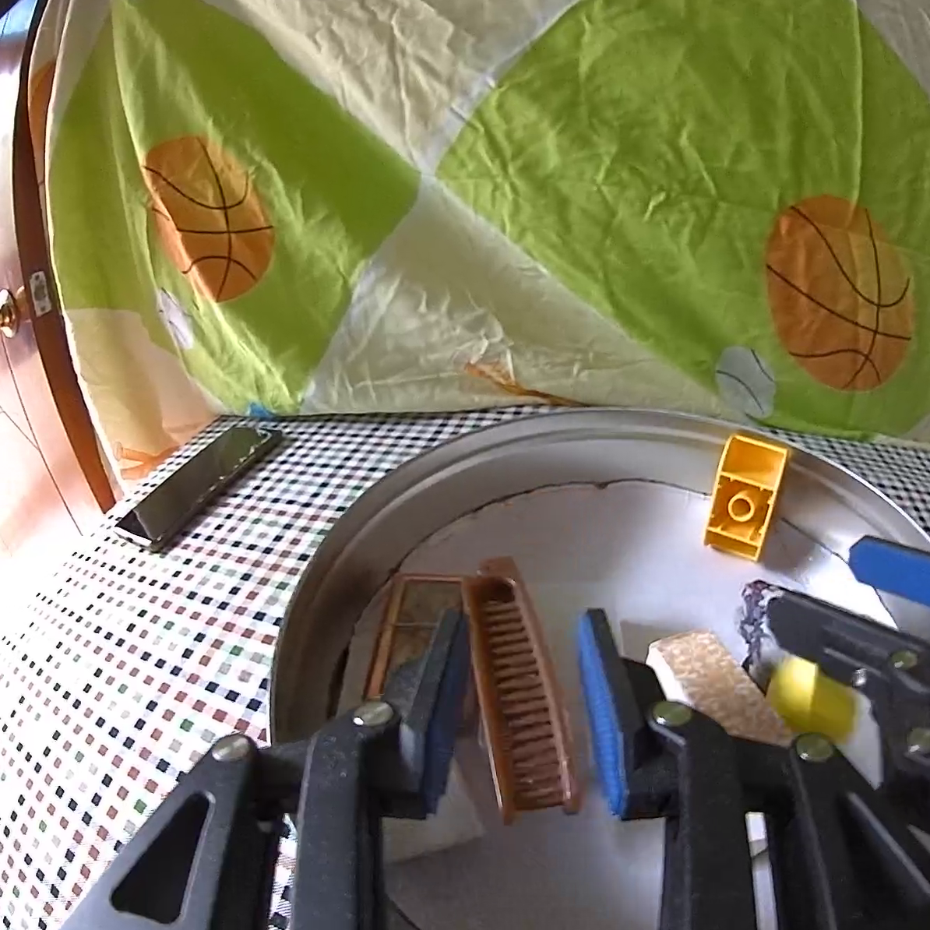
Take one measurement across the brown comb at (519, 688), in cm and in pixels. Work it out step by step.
Actual size: about 2.5 cm
Edges: (477, 696), (556, 681)
Size in the image = sqrt((556 - 477)^2 + (696 - 681)^2) = 80 px
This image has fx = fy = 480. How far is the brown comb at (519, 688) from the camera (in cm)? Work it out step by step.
Depth = focal length * actual size / size in the image = 480 * 2.5 / 80 = 15.0 cm
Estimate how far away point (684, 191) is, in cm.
25.5
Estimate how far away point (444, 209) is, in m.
0.298
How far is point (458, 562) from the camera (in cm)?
23.4
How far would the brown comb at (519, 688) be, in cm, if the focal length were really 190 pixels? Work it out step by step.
Depth = focal length * actual size / size in the image = 190 * 2.5 / 80 = 5.9 cm
